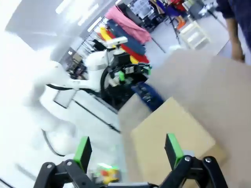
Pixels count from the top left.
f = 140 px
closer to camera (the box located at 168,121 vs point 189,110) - the box located at 168,121
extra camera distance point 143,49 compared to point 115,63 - 1251mm
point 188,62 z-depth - 633mm
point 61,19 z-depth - 2989mm
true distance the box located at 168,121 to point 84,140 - 298mm
